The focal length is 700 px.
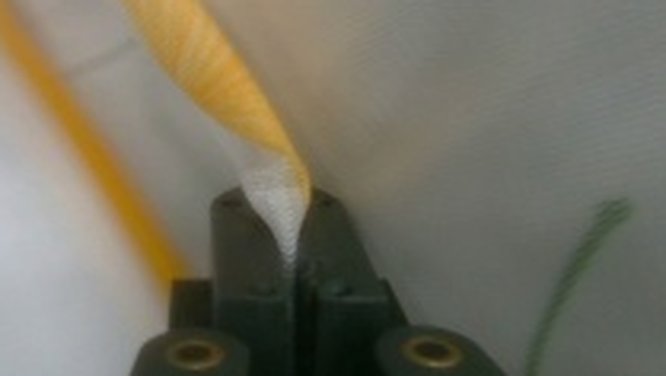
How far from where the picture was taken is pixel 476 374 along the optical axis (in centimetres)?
7.0

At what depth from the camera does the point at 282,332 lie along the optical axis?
0.08 m

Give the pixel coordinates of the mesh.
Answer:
[275,195]

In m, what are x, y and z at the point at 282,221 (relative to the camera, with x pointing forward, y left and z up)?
(0.094, 0.007, -0.005)

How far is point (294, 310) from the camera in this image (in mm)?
83

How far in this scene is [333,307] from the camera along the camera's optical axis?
7.8 centimetres

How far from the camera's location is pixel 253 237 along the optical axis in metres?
0.09

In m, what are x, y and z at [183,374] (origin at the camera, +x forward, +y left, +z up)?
(0.064, 0.014, -0.018)

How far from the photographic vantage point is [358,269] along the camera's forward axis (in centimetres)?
8.4

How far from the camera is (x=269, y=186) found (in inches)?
3.91

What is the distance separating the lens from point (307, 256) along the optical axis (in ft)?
0.29
